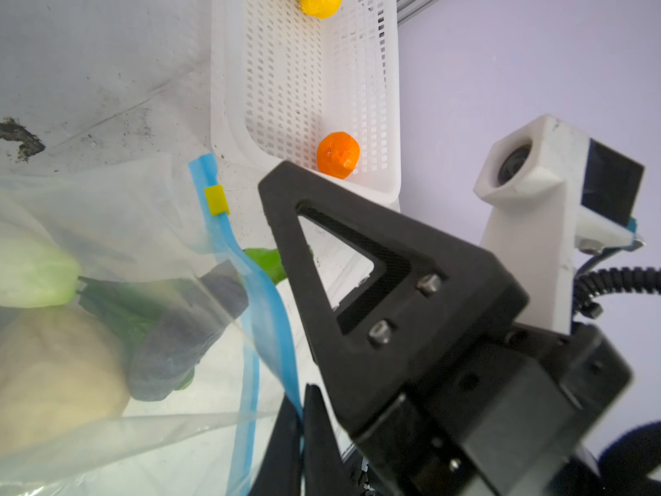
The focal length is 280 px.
- Let me know the depth of pixel (434, 174).
- about 63.0 cm
- How much distance separates the camera from pixel (462, 463)?
- about 7.1 cm
- Estimate depth: pixel (132, 131).
- about 22.9 cm
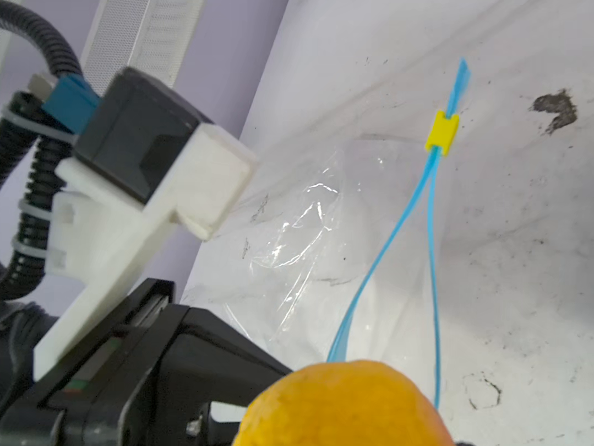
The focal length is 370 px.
- Let me know the depth of pixel (33, 96).
- about 12.9 cm
- How much distance separates the camera from pixel (33, 331)?
- about 14.8 cm
- Estimate depth: pixel (519, 15).
- about 26.0 cm
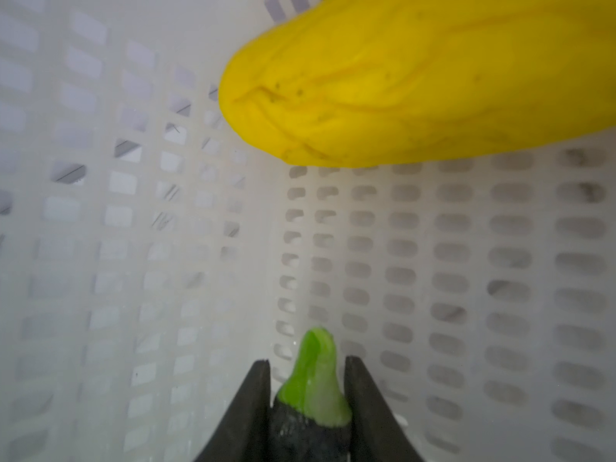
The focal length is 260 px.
- Let me know the depth of pixel (406, 268).
- about 9.3 cm
- How much distance separates the camera from pixel (19, 152)?
- about 6.6 cm
- Estimate depth: pixel (137, 43).
- about 8.2 cm
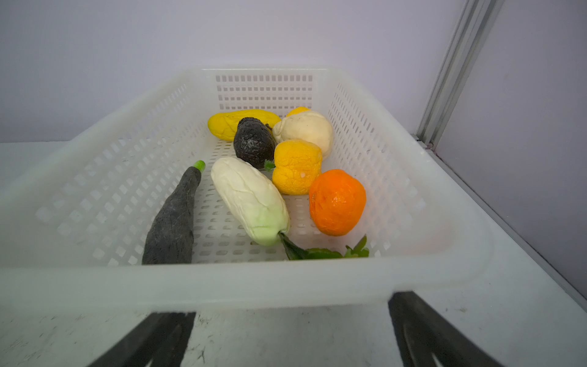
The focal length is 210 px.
- Let me know the depth of pixel (84, 230).
- about 14.1 cm
- How much distance separates the camera from pixel (464, 136)?
- about 35.6 cm
- Estimate depth: pixel (255, 94).
- about 33.2 cm
